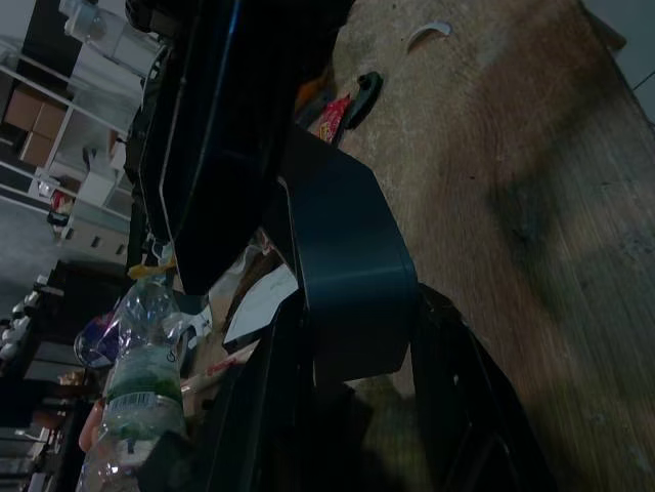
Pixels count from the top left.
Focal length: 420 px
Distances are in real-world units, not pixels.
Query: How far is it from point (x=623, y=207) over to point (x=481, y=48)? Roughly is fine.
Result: Around 13 cm
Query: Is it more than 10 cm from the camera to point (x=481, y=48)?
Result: Yes
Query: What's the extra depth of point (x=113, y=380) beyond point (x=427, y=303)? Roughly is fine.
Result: Around 21 cm
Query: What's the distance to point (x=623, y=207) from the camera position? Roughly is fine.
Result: Around 14 cm
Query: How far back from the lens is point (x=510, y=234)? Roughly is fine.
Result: Around 17 cm
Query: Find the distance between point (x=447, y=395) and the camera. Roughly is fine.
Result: Around 8 cm
